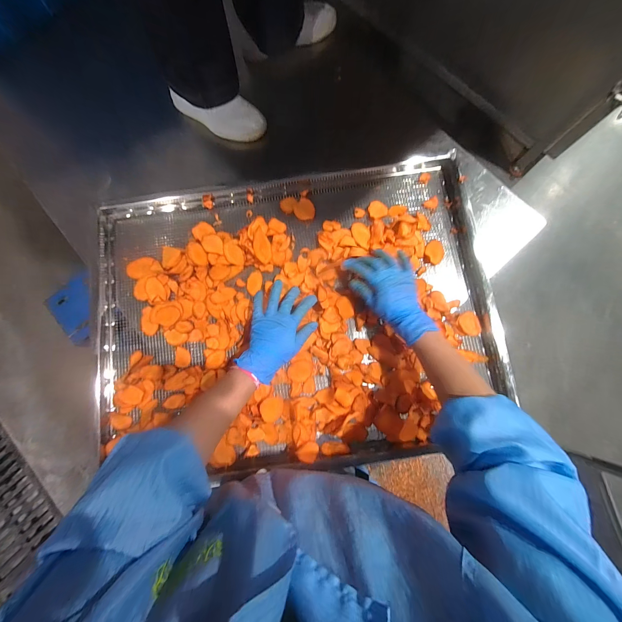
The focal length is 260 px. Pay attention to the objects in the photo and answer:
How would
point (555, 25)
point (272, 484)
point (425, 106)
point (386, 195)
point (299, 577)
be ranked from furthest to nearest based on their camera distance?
point (425, 106)
point (555, 25)
point (386, 195)
point (272, 484)
point (299, 577)

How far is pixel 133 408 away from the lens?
0.54 meters

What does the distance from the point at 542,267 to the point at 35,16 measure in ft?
9.70

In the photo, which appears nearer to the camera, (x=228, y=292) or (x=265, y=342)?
(x=265, y=342)

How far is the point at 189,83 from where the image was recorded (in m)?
0.57

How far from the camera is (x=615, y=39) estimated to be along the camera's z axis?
124.6cm

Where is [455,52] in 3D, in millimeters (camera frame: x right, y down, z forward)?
(1010, -1809, 1836)

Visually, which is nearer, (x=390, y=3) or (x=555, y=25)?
(x=555, y=25)

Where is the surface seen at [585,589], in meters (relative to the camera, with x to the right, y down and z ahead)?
(0.195, 0.197, 0.186)

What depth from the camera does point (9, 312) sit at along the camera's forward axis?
1.56 meters

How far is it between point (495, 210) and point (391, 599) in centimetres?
71.7

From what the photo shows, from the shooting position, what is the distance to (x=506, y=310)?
1856 mm

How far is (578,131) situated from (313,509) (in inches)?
94.15

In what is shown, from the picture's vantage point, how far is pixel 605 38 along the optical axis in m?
1.27

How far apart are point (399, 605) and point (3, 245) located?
8.238 ft

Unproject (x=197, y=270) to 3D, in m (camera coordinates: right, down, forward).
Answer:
(-0.247, -0.089, 0.570)

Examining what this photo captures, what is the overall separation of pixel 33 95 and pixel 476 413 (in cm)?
140.4

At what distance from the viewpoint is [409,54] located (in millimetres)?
1987

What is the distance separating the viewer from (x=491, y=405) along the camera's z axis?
329mm

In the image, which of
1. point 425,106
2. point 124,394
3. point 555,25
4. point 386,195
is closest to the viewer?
point 124,394

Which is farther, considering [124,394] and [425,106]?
[425,106]

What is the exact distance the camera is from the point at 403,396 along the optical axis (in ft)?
1.64

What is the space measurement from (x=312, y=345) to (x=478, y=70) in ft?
8.04
